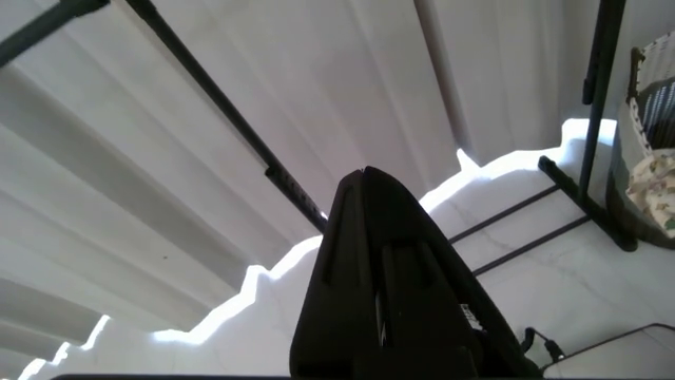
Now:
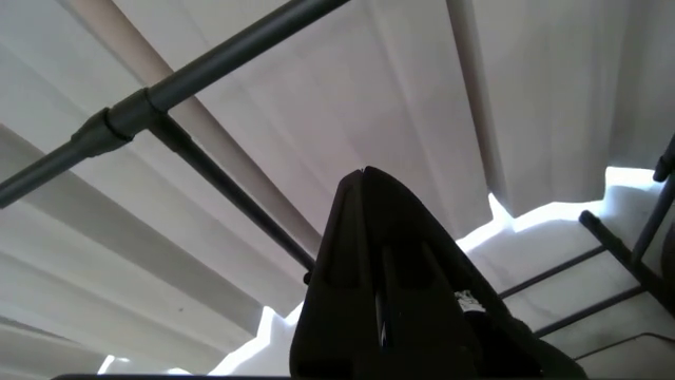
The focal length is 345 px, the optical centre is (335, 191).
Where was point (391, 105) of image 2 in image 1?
[350, 39]
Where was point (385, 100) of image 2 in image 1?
[344, 35]
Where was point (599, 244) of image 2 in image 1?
[553, 184]
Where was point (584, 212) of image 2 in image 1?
[542, 157]
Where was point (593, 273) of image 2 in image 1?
[547, 210]
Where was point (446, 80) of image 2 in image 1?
[398, 18]
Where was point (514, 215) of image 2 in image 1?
[480, 165]
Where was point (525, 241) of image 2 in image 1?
[490, 187]
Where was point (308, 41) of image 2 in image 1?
out of view
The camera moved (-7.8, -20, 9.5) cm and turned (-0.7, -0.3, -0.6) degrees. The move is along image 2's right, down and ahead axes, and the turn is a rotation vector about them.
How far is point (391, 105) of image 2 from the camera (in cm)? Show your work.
In image 1: (350, 39)
Lens distortion: small
With the camera's turn undone = (350, 39) rotated by (0.7, 0.3, 0.6) degrees = (354, 34)
Parallax in y = 34 − 105 = -71 px
Pixels from centre = 34 − 191 = -157 px
Depth = (focal length × move down − pixels from centre × move ahead) ÷ parallax = (345 × (-20) − (-157) × 9.5) ÷ (-71) = (-6900 − (-1491.5)) ÷ (-71) = -5408.5 ÷ (-71) = 76.2 cm
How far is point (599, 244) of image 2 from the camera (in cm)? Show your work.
In image 1: (553, 184)
Lens distortion: small
With the camera's turn undone = (553, 184) rotated by (0.7, 0.3, 0.6) degrees = (556, 182)
Parallax in y = 182 − 244 = -62 px
Pixels from centre = 182 − 191 = -9 px
Depth = (focal length × move down − pixels from centre × move ahead) ÷ parallax = (345 × (-20) − (-9) × 9.5) ÷ (-62) = (-6900 − (-85.5)) ÷ (-62) = -6814.5 ÷ (-62) = 109.9 cm
